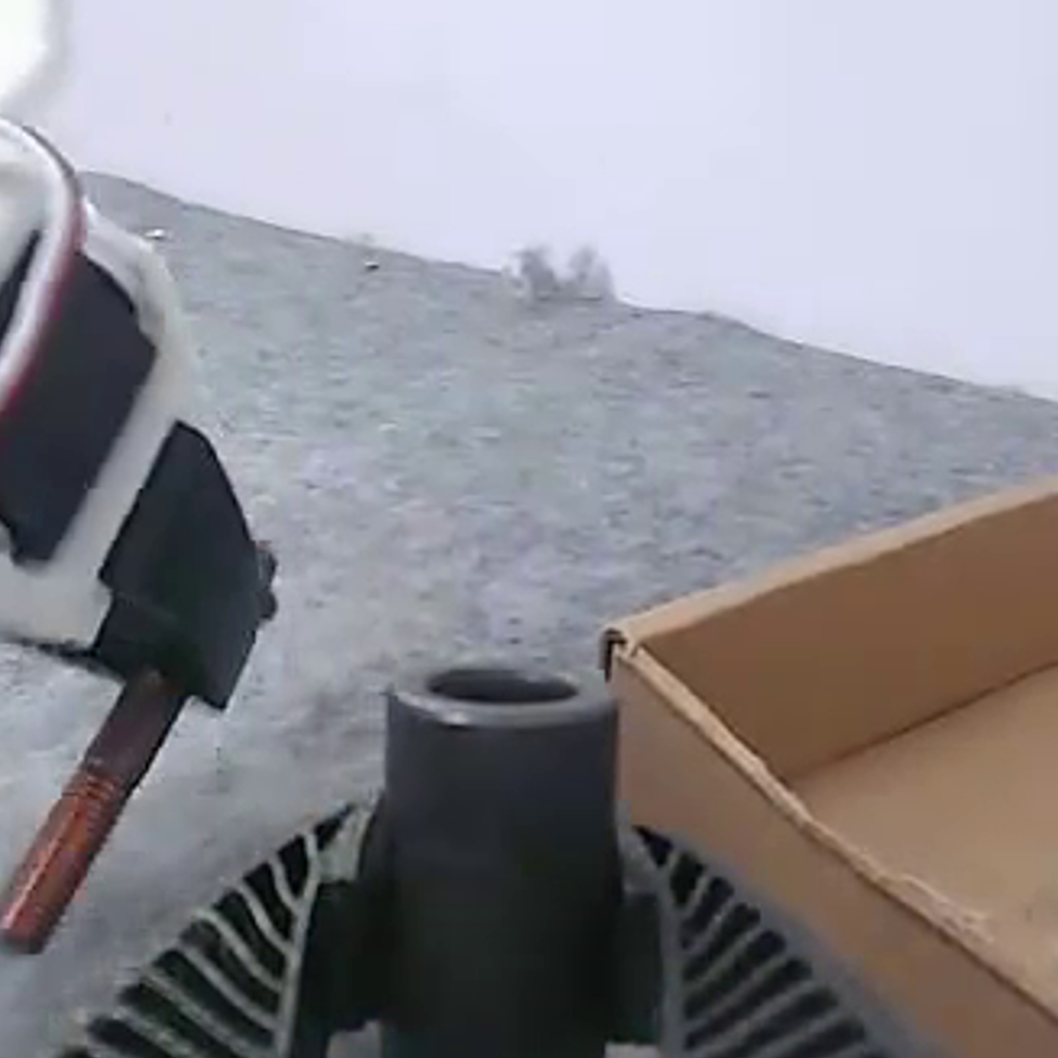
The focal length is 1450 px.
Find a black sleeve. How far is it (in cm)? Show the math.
Position in the image: (493, 946)
Edges: (370, 912), (619, 912)
Apparent size = 619 - 370 = 249 px
Actual size ≈ 2.0 cm
Depth = focal length · actual size / apparent size = 1450 · 2.0 / 249 = 11.6 cm
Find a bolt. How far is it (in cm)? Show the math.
Position in the image: (92, 813)
Edges: (6, 946), (164, 682)
Apparent size = √((164 - 6)² + (946 - 682)²) = 308 px
Actual size ≈ 4.3 cm
Depth = focal length · actual size / apparent size = 1450 · 4.3 / 308 = 20.2 cm
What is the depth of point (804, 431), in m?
0.460
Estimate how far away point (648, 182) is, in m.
0.563
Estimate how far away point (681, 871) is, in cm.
11.9
